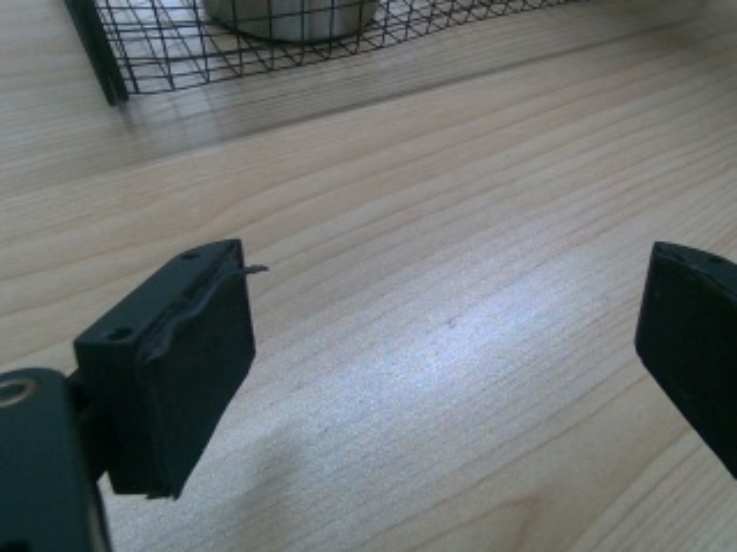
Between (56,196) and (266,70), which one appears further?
(266,70)

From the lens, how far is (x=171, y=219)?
0.172 metres

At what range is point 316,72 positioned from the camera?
0.224 meters

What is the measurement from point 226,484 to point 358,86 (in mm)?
167

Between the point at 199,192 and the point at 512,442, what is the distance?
13.1 cm

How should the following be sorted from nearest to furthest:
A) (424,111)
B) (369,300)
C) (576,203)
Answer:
(369,300), (576,203), (424,111)

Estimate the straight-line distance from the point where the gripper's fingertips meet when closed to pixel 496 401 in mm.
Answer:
49

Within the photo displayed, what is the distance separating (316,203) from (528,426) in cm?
10.3

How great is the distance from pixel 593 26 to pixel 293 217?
0.715 feet

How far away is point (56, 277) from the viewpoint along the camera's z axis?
15.7 centimetres

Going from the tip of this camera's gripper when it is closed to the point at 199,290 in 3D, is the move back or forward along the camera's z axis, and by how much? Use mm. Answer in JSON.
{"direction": "back", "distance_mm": 22}

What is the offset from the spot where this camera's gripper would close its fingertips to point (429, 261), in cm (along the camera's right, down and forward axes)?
(0.1, -0.7, 5.9)

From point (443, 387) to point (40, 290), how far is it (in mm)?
120

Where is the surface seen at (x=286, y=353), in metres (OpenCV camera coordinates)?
(-0.023, 0.022, 0.147)

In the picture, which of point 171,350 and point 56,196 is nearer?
point 171,350

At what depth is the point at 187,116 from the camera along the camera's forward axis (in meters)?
0.201

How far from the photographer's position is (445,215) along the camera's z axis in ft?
0.596

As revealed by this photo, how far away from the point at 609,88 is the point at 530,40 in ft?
0.164

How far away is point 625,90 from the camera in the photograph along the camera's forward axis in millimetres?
238

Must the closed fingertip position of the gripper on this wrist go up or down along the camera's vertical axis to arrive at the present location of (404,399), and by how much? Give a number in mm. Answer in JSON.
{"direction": "down", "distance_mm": 33}

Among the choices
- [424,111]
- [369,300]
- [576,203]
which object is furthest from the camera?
[424,111]

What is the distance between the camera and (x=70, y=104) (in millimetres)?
200

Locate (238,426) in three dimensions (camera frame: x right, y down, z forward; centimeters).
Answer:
(-3.4, 3.9, 13.4)

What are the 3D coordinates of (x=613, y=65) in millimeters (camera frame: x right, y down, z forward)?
(129, -111, 251)

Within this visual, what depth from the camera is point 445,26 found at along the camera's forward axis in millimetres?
257

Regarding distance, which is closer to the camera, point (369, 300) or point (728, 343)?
point (728, 343)

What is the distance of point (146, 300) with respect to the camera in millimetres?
82
